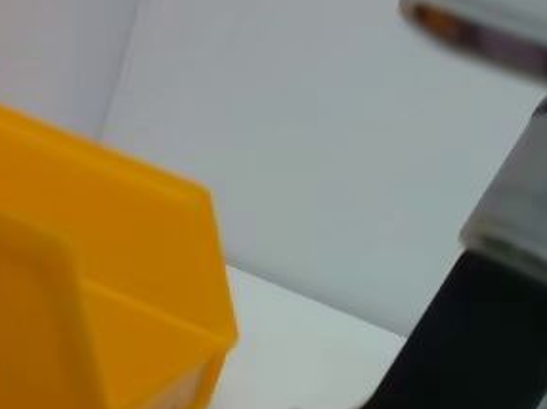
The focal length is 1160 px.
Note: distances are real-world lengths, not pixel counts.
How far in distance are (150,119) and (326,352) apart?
0.234m

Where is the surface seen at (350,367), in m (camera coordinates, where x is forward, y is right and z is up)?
(0.718, 0.048, -0.102)

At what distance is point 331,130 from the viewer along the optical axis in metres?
0.819

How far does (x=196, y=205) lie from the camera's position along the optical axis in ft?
1.694

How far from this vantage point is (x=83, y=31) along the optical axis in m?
0.781

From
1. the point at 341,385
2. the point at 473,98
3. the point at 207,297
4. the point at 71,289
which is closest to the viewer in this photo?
the point at 71,289

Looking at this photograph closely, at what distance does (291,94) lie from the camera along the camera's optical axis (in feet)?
2.703

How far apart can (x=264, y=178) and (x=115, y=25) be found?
0.147m

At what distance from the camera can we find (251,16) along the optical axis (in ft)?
2.704

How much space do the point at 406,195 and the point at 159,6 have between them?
21.9cm

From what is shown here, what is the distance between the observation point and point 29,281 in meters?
0.399

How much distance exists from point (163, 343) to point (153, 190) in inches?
2.70

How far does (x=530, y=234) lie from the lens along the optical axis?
320 millimetres

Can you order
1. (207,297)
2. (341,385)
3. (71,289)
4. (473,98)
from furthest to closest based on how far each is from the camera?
1. (473,98)
2. (341,385)
3. (207,297)
4. (71,289)

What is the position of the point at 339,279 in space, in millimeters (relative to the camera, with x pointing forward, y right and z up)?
(832, 47, -54)

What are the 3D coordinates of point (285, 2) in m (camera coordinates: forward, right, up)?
(0.816, 0.009, 0.138)

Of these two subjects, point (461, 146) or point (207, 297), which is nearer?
point (207, 297)

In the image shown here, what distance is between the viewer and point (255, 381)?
649mm

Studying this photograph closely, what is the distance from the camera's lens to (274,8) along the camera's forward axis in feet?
2.687

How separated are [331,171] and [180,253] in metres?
0.317

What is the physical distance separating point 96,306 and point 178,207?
6.1cm

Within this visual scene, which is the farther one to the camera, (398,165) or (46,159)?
(398,165)

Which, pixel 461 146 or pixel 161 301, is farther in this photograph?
pixel 461 146
